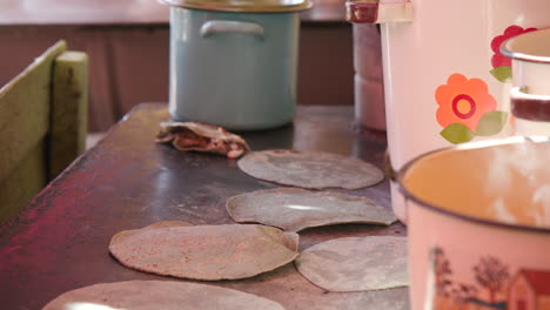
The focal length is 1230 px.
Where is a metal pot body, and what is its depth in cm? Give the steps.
Position in the image: (233, 67)
Edge pixels: (170, 58), (295, 78)
Apparent span = sqrt((295 - 170)^2 + (78 - 58)^2) = 127 px
True span: about 22.1 cm
Depth = focal length * true span / apparent span = 1230 * 22.1 / 127 = 214.0 cm
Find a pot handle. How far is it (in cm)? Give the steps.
Position in the image: (232, 28)
Edge pixels: (201, 27), (262, 28)
Apparent span = sqrt((262 - 201)^2 + (28 - 27)^2) = 61 px
True span: about 10.5 cm
Depth = focal length * true span / apparent span = 1230 * 10.5 / 61 = 211.7 cm
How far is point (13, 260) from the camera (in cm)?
152.5
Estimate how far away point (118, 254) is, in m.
1.539
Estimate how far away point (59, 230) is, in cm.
162.2
